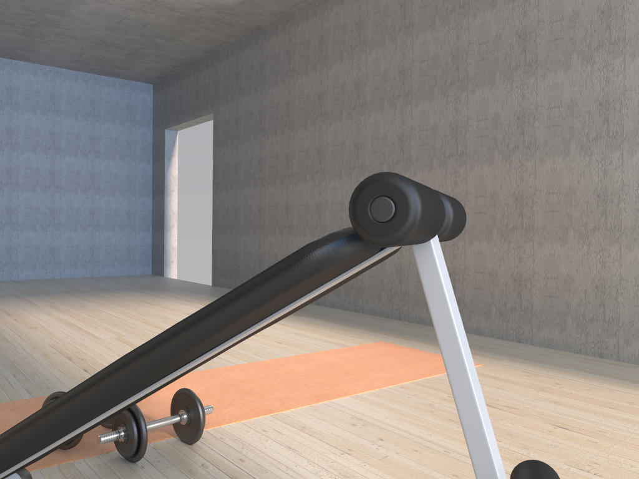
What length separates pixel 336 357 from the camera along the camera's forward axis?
295 centimetres

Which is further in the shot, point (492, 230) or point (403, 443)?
point (492, 230)

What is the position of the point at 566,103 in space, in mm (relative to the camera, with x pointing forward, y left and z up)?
(3171, -1418, 778)

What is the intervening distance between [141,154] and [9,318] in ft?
14.0

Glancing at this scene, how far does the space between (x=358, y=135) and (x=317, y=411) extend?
2916 millimetres

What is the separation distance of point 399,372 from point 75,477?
5.13 feet

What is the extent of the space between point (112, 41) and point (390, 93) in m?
3.63

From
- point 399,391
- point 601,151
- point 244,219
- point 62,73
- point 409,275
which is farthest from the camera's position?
point 62,73

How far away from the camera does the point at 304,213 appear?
5.14 m

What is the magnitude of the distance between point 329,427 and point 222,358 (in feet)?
3.70

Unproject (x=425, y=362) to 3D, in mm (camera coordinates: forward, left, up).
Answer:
(2877, -550, -638)

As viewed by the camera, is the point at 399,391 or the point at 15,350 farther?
the point at 15,350

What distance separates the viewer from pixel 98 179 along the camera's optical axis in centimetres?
760

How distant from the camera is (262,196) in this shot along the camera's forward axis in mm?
5722

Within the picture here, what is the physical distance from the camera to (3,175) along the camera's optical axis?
689 centimetres

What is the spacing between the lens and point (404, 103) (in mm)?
4156

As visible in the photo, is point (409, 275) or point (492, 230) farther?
point (409, 275)

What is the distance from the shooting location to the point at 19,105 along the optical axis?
698 cm

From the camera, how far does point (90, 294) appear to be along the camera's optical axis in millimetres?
5586

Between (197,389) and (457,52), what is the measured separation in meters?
2.80

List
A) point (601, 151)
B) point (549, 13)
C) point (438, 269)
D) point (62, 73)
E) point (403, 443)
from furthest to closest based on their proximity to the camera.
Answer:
point (62, 73)
point (549, 13)
point (601, 151)
point (403, 443)
point (438, 269)

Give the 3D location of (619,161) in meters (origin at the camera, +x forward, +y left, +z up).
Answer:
(2.94, -1.60, 0.42)

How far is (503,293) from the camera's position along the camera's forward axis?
349 cm
